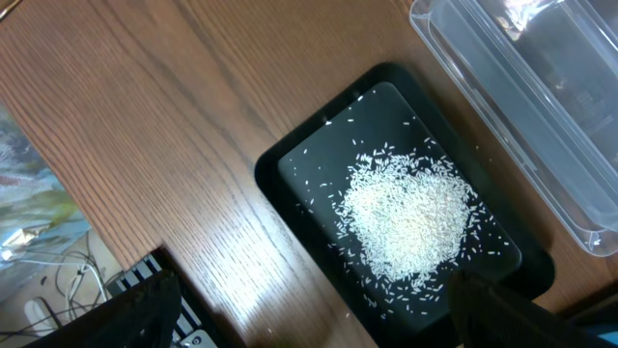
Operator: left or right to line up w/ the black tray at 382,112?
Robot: Right, that's it.
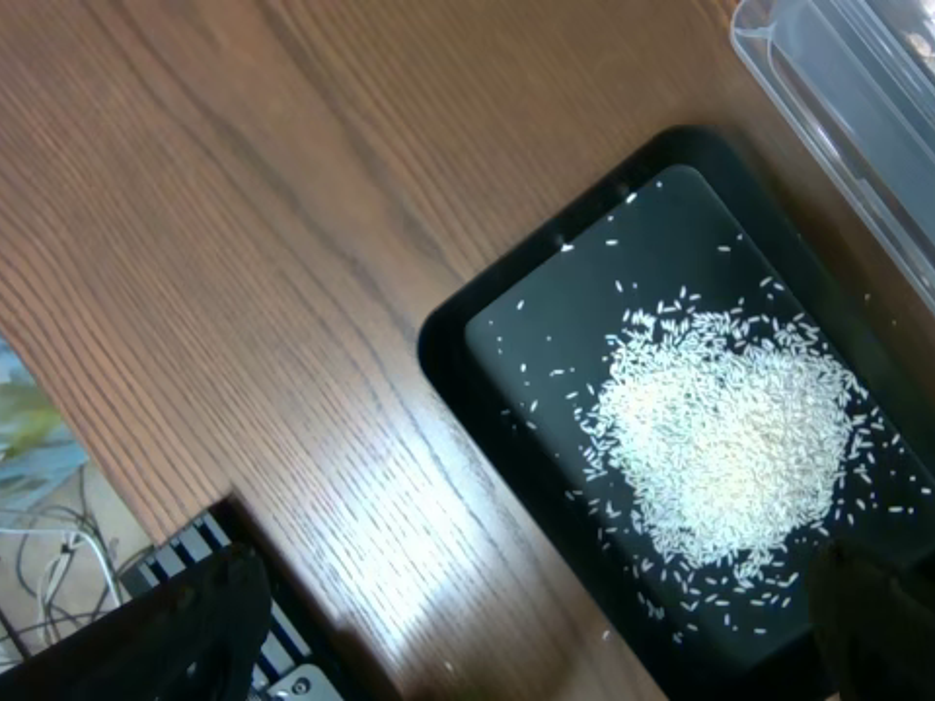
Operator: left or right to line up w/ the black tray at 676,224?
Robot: Right, that's it.
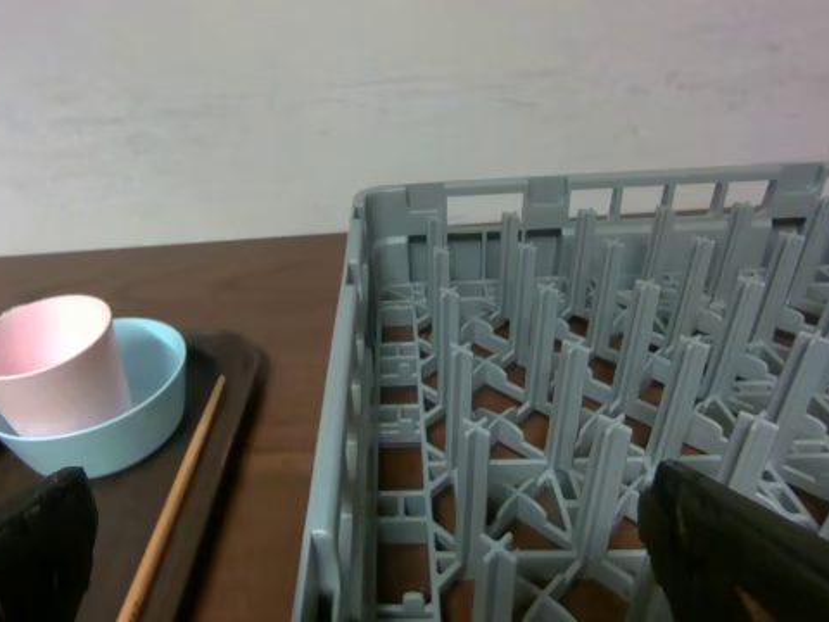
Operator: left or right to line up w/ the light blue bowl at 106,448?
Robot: Left, that's it.
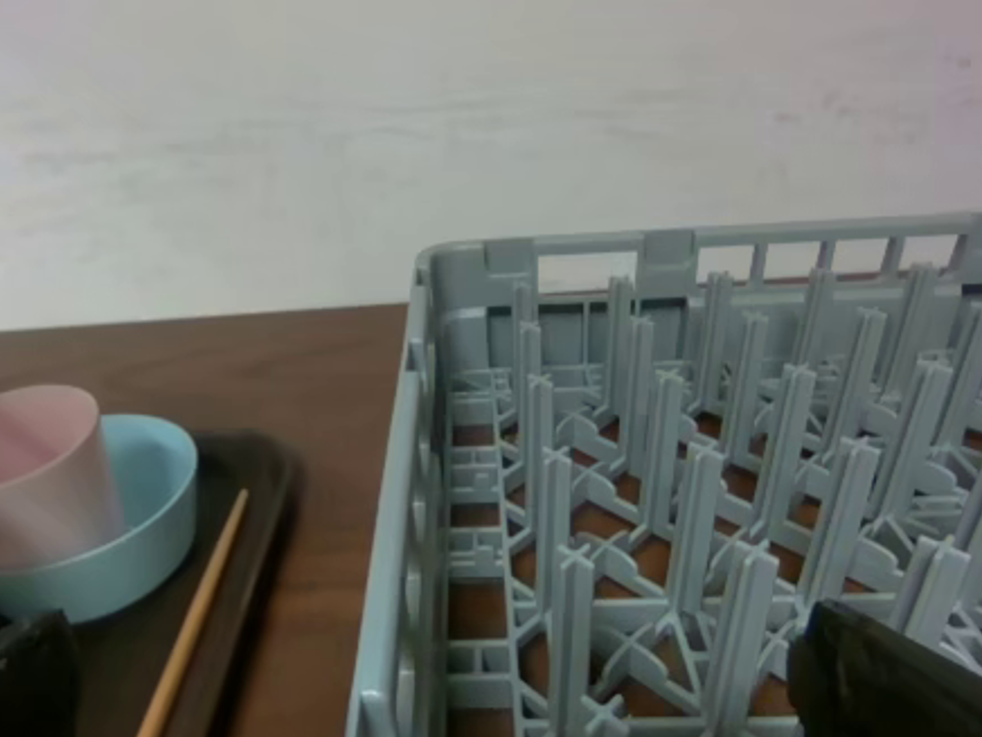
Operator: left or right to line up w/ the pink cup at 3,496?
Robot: Left, that's it.
